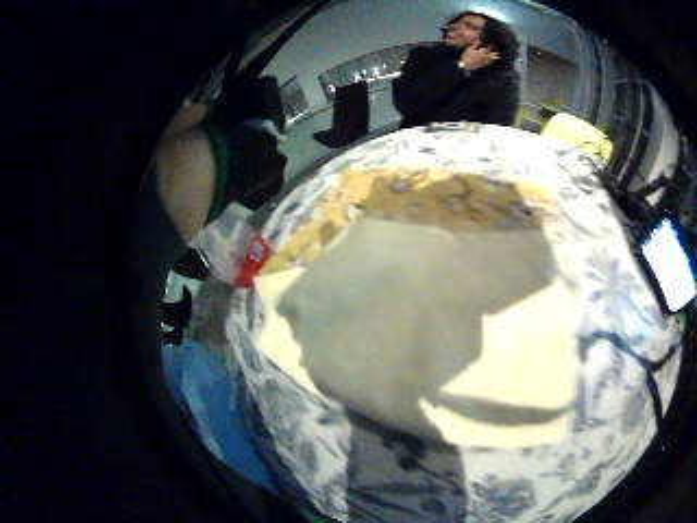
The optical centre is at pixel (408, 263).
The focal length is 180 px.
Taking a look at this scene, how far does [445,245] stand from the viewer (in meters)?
0.15

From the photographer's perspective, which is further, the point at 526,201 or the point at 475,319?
the point at 526,201

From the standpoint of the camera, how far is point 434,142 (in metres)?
0.32

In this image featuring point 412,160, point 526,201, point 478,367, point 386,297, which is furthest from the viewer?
point 412,160

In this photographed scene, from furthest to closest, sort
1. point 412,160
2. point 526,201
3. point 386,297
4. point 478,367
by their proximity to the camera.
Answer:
point 412,160
point 526,201
point 386,297
point 478,367

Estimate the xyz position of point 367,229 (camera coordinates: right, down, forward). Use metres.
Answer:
(-0.041, -0.033, 0.170)

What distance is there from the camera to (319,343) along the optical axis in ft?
0.34

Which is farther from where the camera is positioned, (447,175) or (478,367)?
(447,175)

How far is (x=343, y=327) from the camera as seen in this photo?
0.11 meters

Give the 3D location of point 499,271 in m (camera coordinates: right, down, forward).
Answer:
(0.070, 0.006, 0.126)

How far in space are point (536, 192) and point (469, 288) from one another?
0.19 m

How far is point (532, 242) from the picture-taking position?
13.9 cm

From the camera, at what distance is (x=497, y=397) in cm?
7.5

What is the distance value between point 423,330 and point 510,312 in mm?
60

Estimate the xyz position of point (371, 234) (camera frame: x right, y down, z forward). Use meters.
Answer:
(-0.035, -0.028, 0.165)

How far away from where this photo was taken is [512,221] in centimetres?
16.5

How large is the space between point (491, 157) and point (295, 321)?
1.146 feet

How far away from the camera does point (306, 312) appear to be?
119mm

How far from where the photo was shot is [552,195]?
0.18 metres

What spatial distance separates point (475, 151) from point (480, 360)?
32.6 cm

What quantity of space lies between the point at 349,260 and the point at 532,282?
0.15m

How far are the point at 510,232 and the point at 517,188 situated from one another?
3.87 inches
